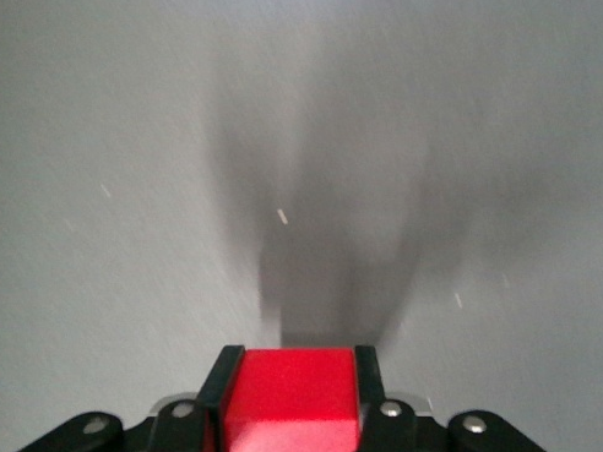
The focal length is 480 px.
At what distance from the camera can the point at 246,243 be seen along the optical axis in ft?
0.564

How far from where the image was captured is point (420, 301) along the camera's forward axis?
0.172 m

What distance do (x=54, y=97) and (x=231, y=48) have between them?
6.4 centimetres

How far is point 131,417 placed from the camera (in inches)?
7.88

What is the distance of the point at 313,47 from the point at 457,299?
101mm

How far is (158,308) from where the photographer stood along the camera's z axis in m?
0.184

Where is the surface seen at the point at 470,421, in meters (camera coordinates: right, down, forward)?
(0.039, 0.045, 0.109)

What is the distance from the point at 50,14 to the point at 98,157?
0.048 m

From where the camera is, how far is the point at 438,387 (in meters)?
0.183

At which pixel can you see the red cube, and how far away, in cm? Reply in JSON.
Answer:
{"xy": [288, 420], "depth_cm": 11.9}

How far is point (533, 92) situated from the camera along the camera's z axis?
14.7 centimetres

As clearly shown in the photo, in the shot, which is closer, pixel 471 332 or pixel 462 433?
pixel 462 433

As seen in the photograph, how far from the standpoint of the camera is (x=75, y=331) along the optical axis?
19.1 cm

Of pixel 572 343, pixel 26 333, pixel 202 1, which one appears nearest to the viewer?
pixel 202 1

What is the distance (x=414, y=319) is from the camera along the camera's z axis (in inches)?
6.87

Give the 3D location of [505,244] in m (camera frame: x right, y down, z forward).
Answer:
(0.071, 0.006, 0.162)

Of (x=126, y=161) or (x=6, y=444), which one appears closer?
(x=126, y=161)

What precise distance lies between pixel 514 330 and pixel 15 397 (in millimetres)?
202
